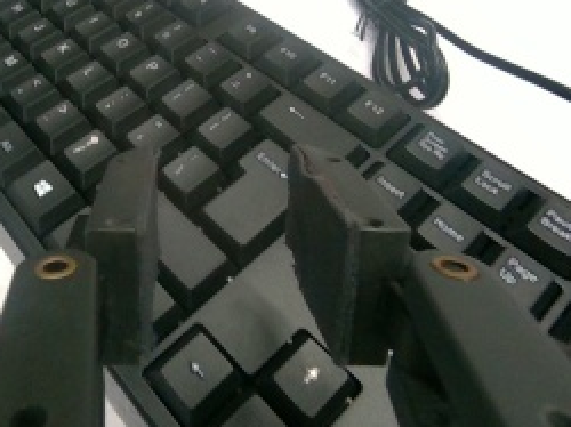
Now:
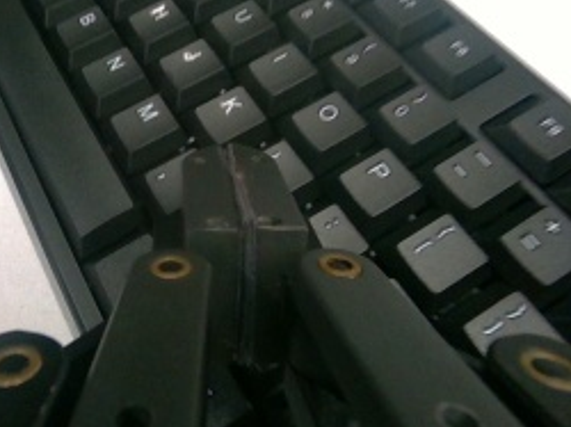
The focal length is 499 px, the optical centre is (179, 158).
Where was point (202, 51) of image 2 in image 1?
[45, 22]
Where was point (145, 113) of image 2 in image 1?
[9, 60]
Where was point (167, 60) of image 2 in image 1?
[23, 30]
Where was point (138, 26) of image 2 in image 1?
[3, 16]
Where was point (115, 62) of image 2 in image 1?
out of view
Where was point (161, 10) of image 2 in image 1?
[18, 5]
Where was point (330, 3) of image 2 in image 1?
out of view
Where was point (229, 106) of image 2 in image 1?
[63, 47]
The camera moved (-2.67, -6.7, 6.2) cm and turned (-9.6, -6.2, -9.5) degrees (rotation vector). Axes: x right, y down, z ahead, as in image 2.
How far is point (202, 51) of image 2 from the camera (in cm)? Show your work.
In image 1: (45, 22)
Lens distortion: small
With the camera's turn undone = (45, 22) rotated by (9.6, 6.2, 9.5) degrees = (127, -86)
Shift in y = -86 − 51 = -137 px
Pixels from centre = -86 − 158 = -244 px
Depth = (focal length × move down − pixels from centre × move ahead) / shift = (499 × (-6.7) − (-244) × 6.2) / (-137) = (-3343.3 − (-1512.8)) / (-137) = -1830.5 / (-137) = 13.4 cm
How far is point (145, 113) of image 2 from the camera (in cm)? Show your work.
In image 1: (9, 60)
Lens distortion: small
With the camera's turn undone = (9, 60) rotated by (9.6, 6.2, 9.5) degrees = (86, -50)
Shift in y = -50 − 113 = -163 px
Pixels from centre = -50 − 158 = -208 px
Depth = (focal length × move down − pixels from centre × move ahead) / shift = (499 × (-6.7) − (-208) × 6.2) / (-163) = (-3343.3 − (-1289.6)) / (-163) = -2053.7 / (-163) = 12.6 cm
